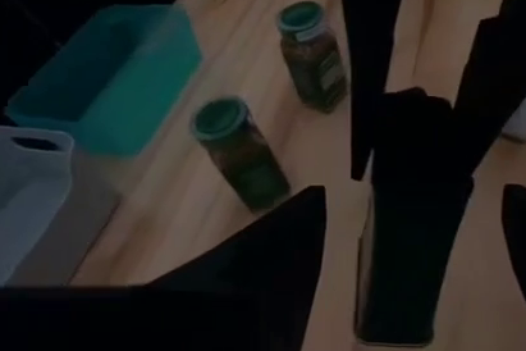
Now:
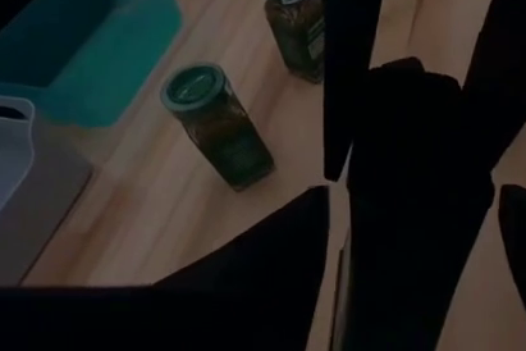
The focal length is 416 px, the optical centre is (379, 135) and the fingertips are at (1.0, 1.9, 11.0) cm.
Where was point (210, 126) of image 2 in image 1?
[233, 153]
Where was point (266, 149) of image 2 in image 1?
[283, 174]
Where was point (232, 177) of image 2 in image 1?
[251, 201]
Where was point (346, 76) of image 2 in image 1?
[366, 97]
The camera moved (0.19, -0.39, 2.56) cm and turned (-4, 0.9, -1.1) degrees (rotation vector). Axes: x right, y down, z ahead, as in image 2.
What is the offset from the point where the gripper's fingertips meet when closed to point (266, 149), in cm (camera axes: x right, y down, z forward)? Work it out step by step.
Same point in image 1: (283, 174)
Lens distortion: small
Without the rotation = (283, 174) rotated by (4, -0.9, 1.1) degrees = (276, 143)
Shift in x = 276 - 266 = 10 px
Pixels from centre = 276 - 379 = -103 px
Depth = (focal length * move right - pixels from centre * move ahead) / shift = (416 * 0.19 - (-103) * 2.56) / 10 = (79.04 - (-263.68)) / 10 = 342.72 / 10 = 34.3 cm
Right of the camera = (x - centre x) * depth / focal length = (266 - 379) * 34.3 / 416 = -9.3 cm
Down from the camera = (y - centre y) * depth / focal length = (149 - 135) * 34.3 / 416 = 1.2 cm
Offset = (right, down, depth) - fingertips = (-9.3, 1.2, 34.3) - (1.0, 1.9, 11.0) = (-10.3, -0.7, 23.3) cm
Between the fingers? no
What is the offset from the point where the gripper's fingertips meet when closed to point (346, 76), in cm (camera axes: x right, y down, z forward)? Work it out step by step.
Same point in image 1: (366, 97)
Lens distortion: small, but the shift is too small to rely on once the turn is undone
Estimated depth ≈ 10.0 cm
Right of the camera = (x - centre x) * depth / focal length = (346 - 379) * 10.0 / 416 = -0.8 cm
Down from the camera = (y - centre y) * depth / focal length = (76 - 135) * 10.0 / 416 = -1.4 cm
Offset = (right, down, depth) - fingertips = (-0.8, -1.4, 10.0) - (1.0, 1.9, 11.0) = (-1.8, -3.3, -1.0) cm
Between the fingers? no
